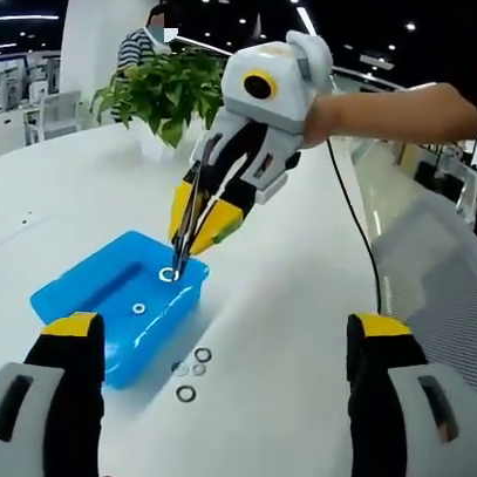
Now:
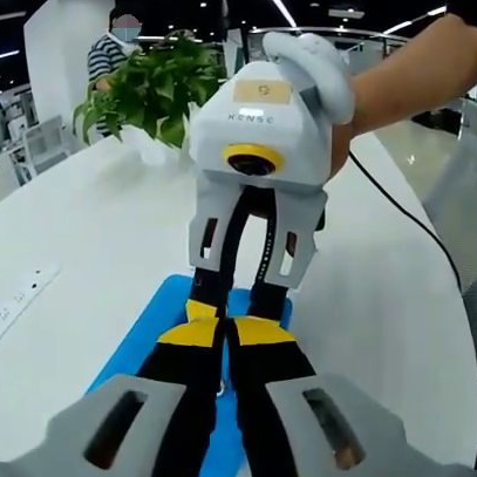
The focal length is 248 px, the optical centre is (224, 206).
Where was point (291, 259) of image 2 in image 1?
moved
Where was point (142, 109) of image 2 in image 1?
[151, 107]
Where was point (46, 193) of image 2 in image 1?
[49, 157]
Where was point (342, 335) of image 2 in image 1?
[250, 316]
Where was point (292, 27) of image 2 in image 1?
hidden
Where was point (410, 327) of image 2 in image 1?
[315, 331]
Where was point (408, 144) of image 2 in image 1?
[403, 201]
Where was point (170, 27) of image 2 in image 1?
[206, 34]
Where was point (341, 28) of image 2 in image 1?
[369, 76]
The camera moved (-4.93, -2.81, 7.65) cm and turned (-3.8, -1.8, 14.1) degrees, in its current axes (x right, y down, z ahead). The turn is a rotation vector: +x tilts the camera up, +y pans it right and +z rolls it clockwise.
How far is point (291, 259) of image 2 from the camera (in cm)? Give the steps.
Match in image 1: it moved, so can't triangulate
Depth: about 14.8 cm
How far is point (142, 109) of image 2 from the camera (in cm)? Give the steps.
Match in image 1: (151, 107)
Lens distortion: too large to triangulate
Depth: about 49.1 cm
